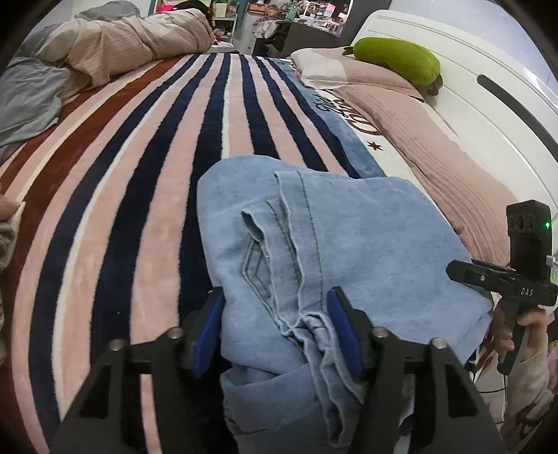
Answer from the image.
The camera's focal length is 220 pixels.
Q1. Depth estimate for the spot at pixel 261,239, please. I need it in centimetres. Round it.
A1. 13

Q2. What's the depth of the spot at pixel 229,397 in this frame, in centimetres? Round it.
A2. 8

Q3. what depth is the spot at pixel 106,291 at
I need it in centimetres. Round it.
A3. 11

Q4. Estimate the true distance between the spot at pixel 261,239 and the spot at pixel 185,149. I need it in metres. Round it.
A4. 0.18

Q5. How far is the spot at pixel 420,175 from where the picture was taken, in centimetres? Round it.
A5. 35

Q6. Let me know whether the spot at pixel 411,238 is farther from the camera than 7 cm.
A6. Yes

